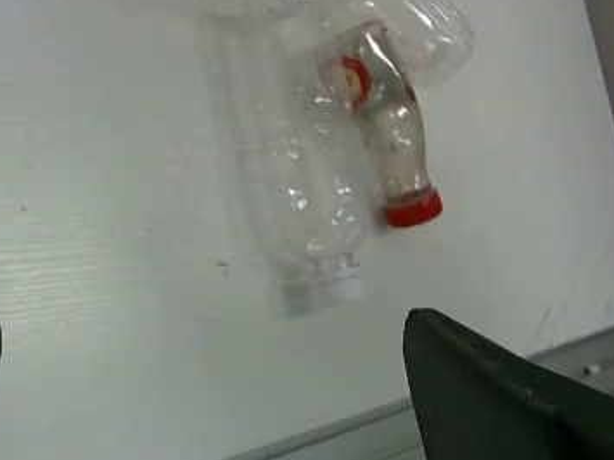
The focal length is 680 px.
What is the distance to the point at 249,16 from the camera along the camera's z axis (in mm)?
471

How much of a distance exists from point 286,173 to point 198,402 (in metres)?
0.16

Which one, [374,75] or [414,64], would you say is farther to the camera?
[414,64]

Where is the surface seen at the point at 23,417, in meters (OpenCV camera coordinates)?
(-0.142, 0.094, 0.322)

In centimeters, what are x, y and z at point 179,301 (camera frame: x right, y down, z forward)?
(-7.6, 4.2, 39.2)

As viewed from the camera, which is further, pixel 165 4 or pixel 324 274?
pixel 324 274

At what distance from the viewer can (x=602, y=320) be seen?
2.223 feet

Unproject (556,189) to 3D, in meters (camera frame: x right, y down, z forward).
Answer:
(0.234, -0.038, 0.671)

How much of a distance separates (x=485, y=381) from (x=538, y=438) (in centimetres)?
1.8

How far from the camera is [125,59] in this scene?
40.0 cm

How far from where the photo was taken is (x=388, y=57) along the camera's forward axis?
47.4cm

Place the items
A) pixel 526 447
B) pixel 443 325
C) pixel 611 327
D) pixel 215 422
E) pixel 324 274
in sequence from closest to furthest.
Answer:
pixel 526 447 < pixel 443 325 < pixel 215 422 < pixel 324 274 < pixel 611 327

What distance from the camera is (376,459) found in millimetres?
465

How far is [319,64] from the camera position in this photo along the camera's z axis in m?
0.49

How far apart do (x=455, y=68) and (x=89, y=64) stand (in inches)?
11.78

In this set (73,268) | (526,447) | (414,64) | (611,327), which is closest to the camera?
(526,447)

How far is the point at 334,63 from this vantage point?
47.2 centimetres

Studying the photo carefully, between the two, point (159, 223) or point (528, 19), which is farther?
point (528, 19)

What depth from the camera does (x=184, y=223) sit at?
404 mm

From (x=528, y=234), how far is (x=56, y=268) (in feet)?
1.42

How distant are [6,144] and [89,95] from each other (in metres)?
0.06

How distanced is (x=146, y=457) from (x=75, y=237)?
0.416 feet

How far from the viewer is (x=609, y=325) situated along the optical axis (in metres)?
0.68
